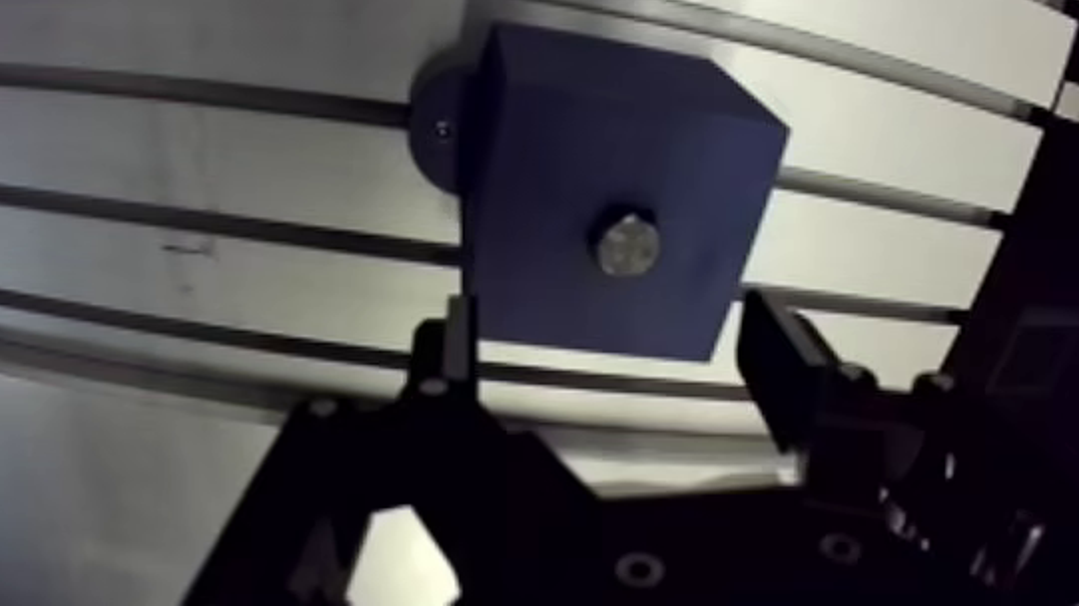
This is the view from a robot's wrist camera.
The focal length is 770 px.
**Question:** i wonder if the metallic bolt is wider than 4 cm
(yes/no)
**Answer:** no

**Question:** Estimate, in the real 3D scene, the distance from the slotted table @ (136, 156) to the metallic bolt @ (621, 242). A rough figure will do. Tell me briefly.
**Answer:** 17 cm or so.

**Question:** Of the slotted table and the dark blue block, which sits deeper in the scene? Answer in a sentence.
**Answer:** The slotted table, it's more distant.

